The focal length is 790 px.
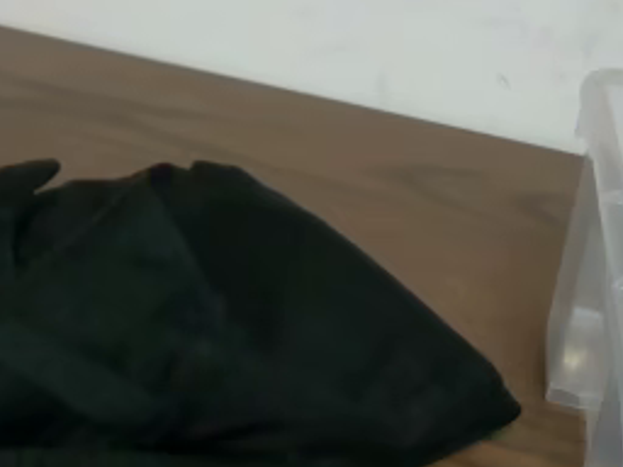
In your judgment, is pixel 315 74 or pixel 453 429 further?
pixel 315 74

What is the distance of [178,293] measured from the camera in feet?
0.93

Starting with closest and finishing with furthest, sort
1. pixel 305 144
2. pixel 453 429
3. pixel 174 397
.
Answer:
pixel 174 397, pixel 453 429, pixel 305 144

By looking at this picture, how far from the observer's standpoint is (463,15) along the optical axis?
0.56 metres

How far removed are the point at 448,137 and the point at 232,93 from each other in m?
0.16

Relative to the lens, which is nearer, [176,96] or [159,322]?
[159,322]

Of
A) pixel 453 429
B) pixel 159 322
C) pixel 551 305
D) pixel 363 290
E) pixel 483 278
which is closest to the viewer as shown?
pixel 159 322

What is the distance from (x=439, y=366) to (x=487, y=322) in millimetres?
97

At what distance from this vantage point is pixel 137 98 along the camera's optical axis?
0.58 meters

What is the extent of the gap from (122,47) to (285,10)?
131mm

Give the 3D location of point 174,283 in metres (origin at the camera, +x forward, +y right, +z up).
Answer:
(0.286, -0.045, -0.017)

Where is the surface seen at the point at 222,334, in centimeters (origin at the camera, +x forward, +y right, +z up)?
(27.4, -2.8, -3.4)

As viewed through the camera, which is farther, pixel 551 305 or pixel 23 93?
pixel 23 93

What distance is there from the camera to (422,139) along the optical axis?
1.896ft

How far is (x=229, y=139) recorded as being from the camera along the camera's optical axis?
21.27 inches

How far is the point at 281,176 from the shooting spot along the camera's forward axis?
50.8 cm

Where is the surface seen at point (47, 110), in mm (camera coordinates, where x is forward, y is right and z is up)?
(545, -160, 76)

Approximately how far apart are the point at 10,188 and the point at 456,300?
21.5 centimetres

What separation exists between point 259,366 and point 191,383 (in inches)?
1.03

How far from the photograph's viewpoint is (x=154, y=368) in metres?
0.25

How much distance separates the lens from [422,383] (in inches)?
12.07

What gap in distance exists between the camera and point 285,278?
329 mm

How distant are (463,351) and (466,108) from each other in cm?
31.3
